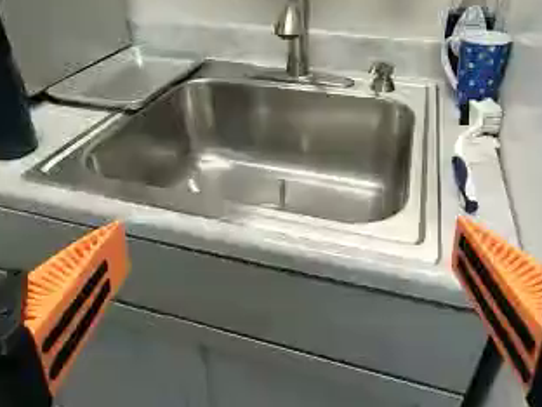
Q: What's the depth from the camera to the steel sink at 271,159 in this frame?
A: Approx. 0.95 meters
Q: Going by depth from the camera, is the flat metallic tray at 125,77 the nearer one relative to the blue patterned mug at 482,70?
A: No
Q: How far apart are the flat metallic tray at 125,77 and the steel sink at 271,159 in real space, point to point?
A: Approx. 0.38 meters
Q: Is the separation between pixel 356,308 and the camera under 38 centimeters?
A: No
